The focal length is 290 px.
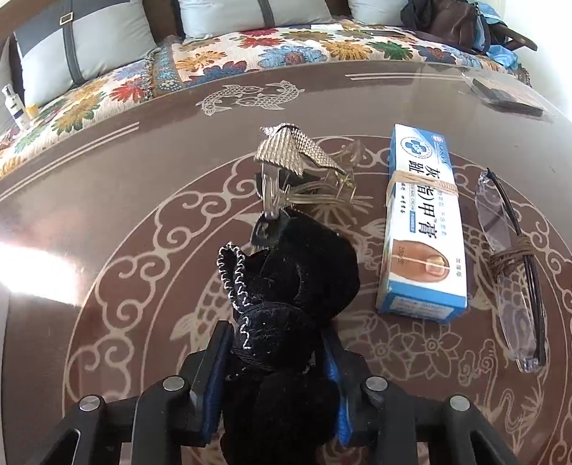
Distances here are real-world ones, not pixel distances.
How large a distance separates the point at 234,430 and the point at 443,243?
12.4 centimetres

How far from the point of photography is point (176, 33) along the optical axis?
0.821m

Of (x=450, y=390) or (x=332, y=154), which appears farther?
(x=332, y=154)

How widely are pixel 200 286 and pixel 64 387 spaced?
0.103 m

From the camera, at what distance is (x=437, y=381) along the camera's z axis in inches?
4.23

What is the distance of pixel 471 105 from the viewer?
28.6 cm

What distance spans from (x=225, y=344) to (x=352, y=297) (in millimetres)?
52

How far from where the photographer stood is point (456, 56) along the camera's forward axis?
0.692m

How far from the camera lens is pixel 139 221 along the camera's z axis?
177 millimetres

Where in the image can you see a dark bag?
[446, 15]

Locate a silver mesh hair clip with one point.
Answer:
(288, 154)

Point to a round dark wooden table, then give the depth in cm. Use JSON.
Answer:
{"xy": [93, 195], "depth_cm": 20.1}

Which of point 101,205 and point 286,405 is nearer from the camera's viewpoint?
point 286,405

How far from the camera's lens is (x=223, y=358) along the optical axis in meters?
0.088

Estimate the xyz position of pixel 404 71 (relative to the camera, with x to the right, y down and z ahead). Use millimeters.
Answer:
(175, -239, 346)

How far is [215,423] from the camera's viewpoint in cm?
6.9

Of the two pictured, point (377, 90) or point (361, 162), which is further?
point (377, 90)

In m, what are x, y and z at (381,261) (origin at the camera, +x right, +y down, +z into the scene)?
(0.053, 0.015, 0.150)

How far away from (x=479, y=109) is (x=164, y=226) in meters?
0.380

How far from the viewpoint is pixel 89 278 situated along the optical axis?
0.492 ft
